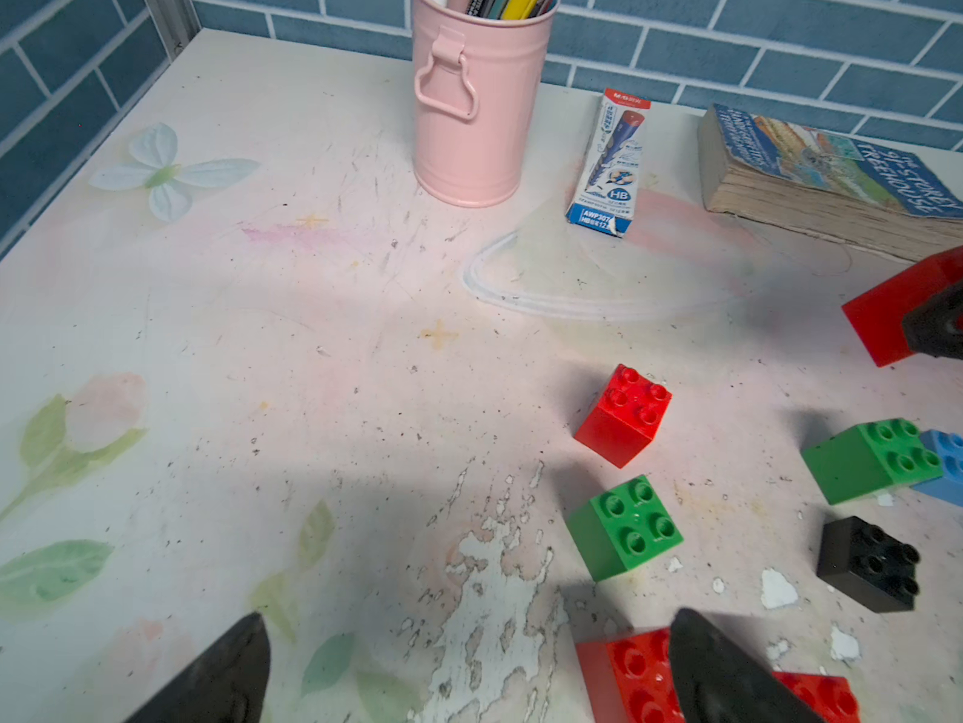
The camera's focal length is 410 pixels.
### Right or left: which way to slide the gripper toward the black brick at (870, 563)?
right

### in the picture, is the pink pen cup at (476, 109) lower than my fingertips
no

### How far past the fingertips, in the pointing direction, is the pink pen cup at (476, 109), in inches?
about 10.1in

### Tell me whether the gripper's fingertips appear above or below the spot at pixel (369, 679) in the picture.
above

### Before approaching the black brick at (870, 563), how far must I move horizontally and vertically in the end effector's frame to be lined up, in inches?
right: 8.0in; down: 3.2in

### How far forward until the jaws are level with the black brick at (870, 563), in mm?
about 83mm

